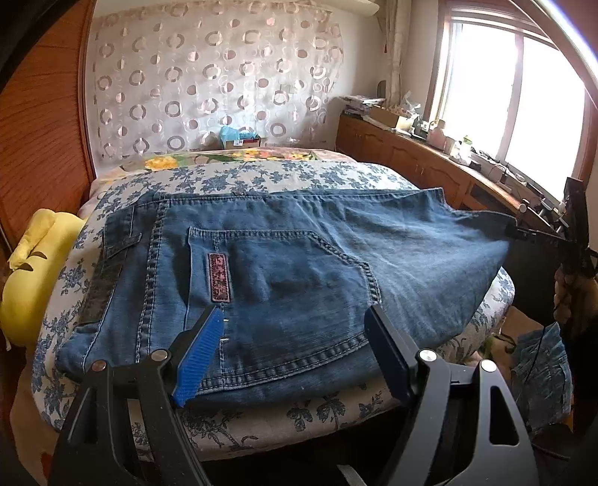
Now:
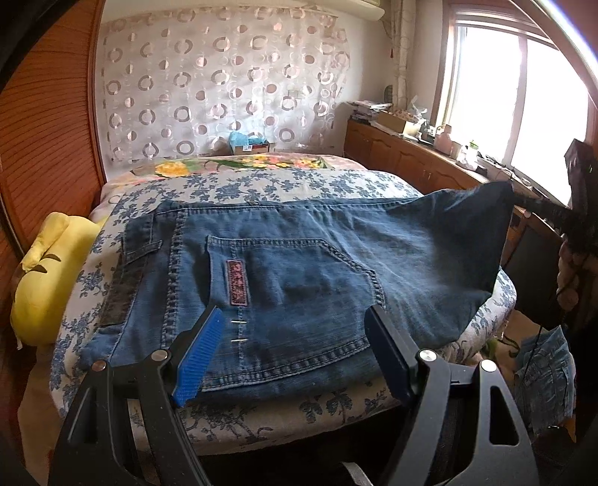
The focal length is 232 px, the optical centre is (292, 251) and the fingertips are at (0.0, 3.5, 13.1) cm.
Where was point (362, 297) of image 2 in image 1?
[355, 291]
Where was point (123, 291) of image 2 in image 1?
[103, 286]
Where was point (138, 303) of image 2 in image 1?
[115, 300]
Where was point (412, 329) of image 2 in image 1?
[412, 324]
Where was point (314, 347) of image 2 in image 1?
[303, 347]
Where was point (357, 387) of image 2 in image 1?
[351, 391]
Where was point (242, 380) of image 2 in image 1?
[222, 384]
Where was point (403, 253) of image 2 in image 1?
[399, 243]
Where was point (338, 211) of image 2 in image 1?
[329, 201]
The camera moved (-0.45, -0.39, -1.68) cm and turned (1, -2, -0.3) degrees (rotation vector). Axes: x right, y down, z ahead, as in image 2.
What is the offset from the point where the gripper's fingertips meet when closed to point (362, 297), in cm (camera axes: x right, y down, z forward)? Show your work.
Same point in image 1: (355, 291)
Lens distortion: small
Without the rotation = (355, 291) rotated by (-1, 2, 0.3) degrees = (364, 296)
Parallax in x = 364 - 362 = 2 px, too small to triangulate
Depth by eye ~ 19.7 cm
Right of the camera ~ 6.2 cm
Down from the camera ~ 4.1 cm
Offset = (right, down, depth) - fingertips = (6.2, 4.1, 19.7) - (0.0, 3.5, 13.1) = (6.2, 0.6, 6.6) cm
Would closing now pinch that exact spot? no
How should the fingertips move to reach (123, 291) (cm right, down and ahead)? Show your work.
Same point in image 1: (103, 286)
Lens distortion: too large to triangulate
Depth by eye ~ 18.4 cm
Right of the camera ~ -16.9 cm
Down from the camera ~ 4.0 cm
Offset = (right, down, depth) - fingertips = (-16.9, 4.0, 18.4) - (0.0, 3.5, 13.1) = (-16.9, 0.5, 5.3) cm
Would closing now pinch that exact spot? no
